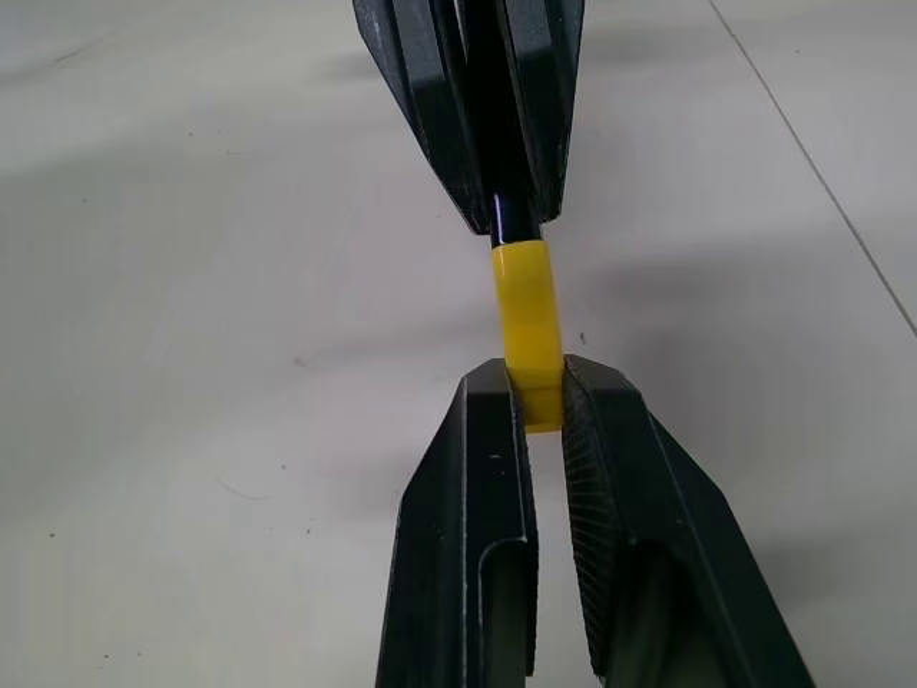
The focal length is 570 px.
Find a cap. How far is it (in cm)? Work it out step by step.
Pixel: (522, 323)
Endpoints: (519, 241), (544, 431)
Size in pixels = sqrt((544 - 519)^2 + (431 - 241)^2) = 192 px
True size ≈ 3.1 cm
Distance = focal length * true size / size in pixels = 570 * 3.1 / 192 = 9.2 cm
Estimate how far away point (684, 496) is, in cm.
6.4
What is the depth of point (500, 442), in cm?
7.1
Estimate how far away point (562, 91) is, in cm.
9.5
